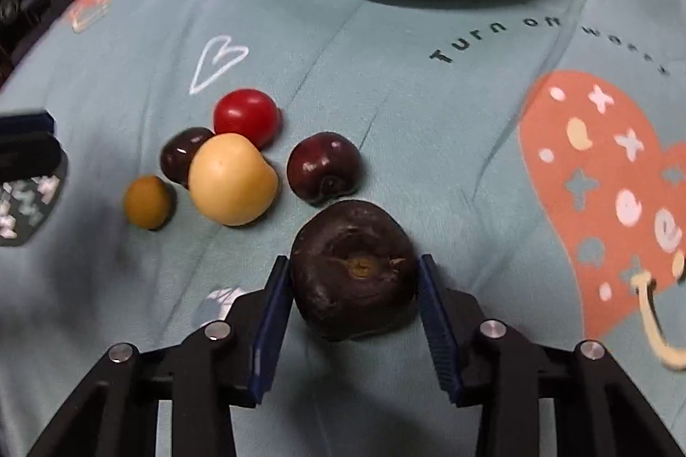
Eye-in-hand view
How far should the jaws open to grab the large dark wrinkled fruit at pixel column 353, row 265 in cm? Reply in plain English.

I'd say 4.2 cm.

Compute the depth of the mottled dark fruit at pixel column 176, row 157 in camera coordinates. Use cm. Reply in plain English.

The depth is 14.7 cm.

